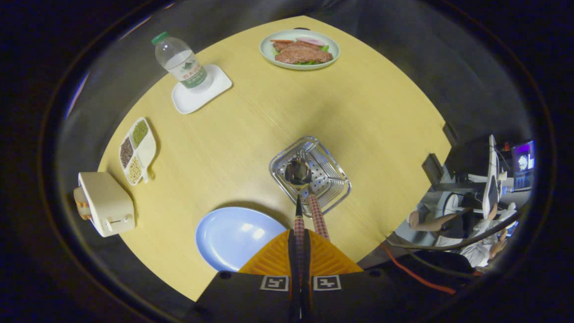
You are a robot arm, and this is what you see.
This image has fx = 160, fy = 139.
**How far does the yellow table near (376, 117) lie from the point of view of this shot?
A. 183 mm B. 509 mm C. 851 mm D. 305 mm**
D

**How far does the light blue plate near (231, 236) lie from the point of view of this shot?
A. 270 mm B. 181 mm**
A

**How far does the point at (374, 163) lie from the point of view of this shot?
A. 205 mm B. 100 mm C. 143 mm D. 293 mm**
D

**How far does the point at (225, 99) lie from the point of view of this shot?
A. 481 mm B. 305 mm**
B

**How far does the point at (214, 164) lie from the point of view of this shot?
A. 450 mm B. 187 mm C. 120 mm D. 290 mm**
D

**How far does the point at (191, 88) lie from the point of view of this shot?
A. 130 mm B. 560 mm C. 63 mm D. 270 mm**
D

